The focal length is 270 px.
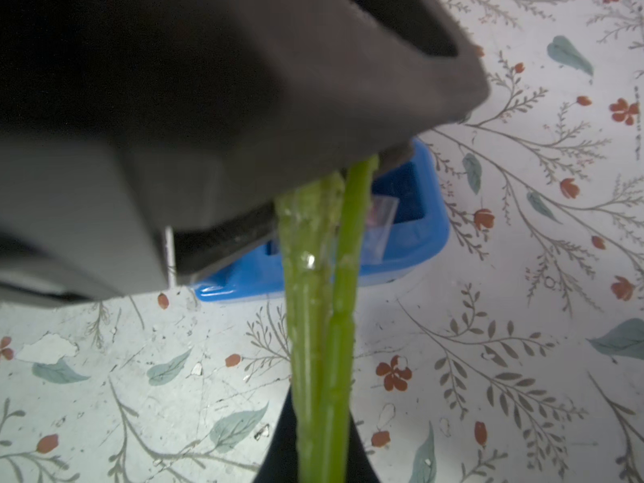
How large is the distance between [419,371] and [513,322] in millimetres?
56

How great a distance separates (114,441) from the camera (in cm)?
13.7

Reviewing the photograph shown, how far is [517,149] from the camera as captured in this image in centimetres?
16.2

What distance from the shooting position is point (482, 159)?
0.530 ft

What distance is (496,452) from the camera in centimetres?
13.6

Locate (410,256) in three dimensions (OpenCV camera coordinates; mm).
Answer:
(34, 5, 104)

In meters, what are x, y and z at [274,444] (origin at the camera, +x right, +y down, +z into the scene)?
(-0.011, 0.045, 0.065)

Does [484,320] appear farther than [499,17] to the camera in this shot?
No

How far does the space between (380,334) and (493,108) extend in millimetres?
145

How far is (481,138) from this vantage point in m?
0.16

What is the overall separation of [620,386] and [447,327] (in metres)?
0.09

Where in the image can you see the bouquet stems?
(321,314)

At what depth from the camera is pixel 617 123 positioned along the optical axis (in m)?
0.17

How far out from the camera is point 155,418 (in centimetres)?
13.9

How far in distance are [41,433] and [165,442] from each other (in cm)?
6.5

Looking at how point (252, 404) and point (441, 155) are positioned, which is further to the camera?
point (441, 155)

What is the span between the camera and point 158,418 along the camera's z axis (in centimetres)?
13.9

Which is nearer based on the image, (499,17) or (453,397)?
(453,397)
